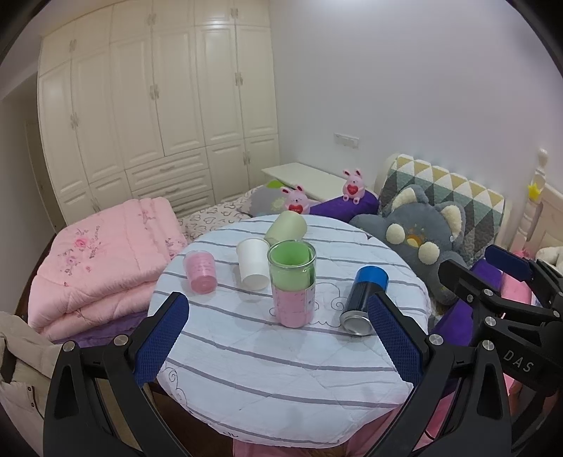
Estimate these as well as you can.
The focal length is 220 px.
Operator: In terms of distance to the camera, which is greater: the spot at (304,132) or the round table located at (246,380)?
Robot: the spot at (304,132)
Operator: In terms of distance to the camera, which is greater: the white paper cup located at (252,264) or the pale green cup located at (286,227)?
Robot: the pale green cup
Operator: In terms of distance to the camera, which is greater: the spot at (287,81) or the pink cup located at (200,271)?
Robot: the spot at (287,81)
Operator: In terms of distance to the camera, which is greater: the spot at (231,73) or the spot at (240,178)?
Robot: the spot at (240,178)
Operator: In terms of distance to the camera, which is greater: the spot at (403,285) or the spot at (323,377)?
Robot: the spot at (403,285)
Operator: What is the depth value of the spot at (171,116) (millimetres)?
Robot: 1549 mm
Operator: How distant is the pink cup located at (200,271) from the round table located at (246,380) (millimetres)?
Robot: 216 mm
